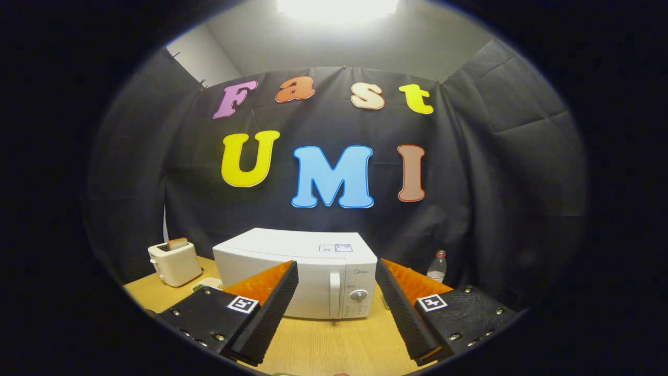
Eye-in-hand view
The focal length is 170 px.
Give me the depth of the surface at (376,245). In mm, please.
Close to 685 mm.
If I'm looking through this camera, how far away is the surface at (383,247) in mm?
Close to 684 mm.
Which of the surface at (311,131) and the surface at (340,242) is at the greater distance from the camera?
The more distant is the surface at (311,131).
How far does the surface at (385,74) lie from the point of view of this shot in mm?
It's 760 mm away.
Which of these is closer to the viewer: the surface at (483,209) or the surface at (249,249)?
The surface at (249,249).
